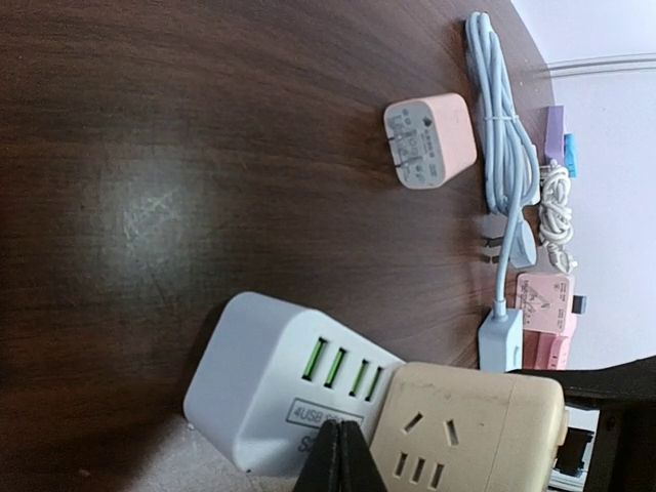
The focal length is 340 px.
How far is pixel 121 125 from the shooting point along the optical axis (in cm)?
7.6

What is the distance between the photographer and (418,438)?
3.75 inches

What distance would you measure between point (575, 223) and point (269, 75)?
29.51 inches

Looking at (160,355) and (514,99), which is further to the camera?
(514,99)

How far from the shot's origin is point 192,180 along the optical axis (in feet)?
0.31

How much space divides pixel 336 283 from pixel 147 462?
3.80 inches

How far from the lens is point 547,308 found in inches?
12.22

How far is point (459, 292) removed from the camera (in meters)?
0.23

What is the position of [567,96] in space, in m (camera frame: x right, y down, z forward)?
(0.525, -0.363, 0.608)

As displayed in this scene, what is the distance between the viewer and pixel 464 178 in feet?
0.73

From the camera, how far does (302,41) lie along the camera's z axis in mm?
118

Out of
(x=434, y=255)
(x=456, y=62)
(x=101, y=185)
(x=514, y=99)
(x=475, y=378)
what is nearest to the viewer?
(x=101, y=185)

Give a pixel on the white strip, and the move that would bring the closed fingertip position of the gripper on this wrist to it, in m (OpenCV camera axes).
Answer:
(269,374), offset (-0.018, -0.024, -0.013)

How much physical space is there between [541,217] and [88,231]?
493 mm

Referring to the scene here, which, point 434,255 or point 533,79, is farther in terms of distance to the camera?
point 533,79

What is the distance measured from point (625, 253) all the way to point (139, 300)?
0.81 m

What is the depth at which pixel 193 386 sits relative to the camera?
0.09 m

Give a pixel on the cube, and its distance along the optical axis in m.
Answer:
(472, 431), 0.087 m

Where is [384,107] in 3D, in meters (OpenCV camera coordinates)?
(0.023, -0.073, 0.156)
